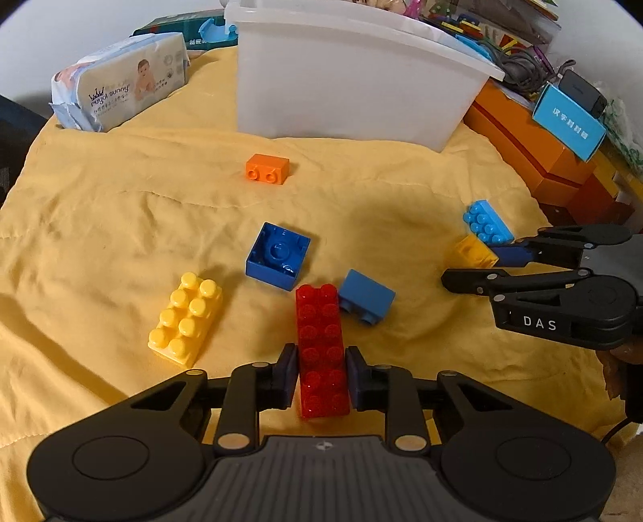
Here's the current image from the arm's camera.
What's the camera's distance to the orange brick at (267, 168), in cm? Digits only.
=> 21.8
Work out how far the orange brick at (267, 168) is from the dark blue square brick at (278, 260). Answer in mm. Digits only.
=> 88
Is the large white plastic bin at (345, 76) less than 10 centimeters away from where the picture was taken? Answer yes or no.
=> No
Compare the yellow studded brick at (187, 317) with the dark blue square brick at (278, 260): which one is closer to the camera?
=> yellow studded brick
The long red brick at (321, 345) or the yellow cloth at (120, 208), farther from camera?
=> yellow cloth
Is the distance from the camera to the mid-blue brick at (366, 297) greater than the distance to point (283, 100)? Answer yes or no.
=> No
